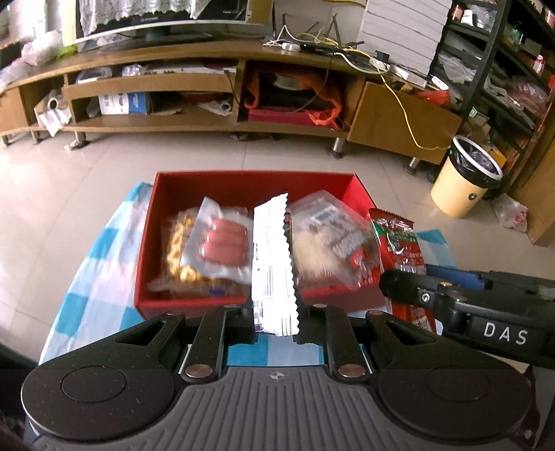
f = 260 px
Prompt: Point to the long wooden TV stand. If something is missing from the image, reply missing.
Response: (208, 86)

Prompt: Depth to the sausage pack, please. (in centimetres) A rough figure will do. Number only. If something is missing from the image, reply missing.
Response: 23

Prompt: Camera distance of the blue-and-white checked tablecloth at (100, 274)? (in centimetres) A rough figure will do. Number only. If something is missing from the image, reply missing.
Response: 27

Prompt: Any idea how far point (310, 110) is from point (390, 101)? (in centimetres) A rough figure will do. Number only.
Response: 28

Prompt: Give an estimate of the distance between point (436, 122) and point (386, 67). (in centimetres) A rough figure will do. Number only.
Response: 28

